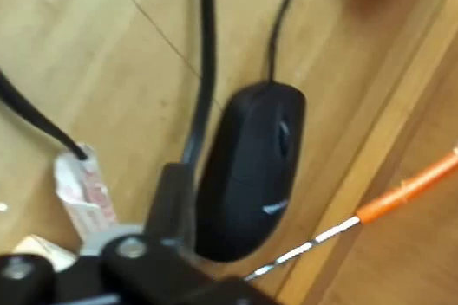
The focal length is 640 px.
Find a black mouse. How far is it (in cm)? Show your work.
Pixel: (249, 173)
Opposite edges: (226, 261), (273, 81)
Size in pixels = √((273 - 226)² + (261 - 81)²) = 186 px
Physical size ≈ 9.6 cm
Depth = focal length × physical size / size in pixels = 640 × 9.6 / 186 = 33.0 cm
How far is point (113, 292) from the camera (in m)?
0.11
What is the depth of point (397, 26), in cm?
42.1
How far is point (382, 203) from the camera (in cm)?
37.3
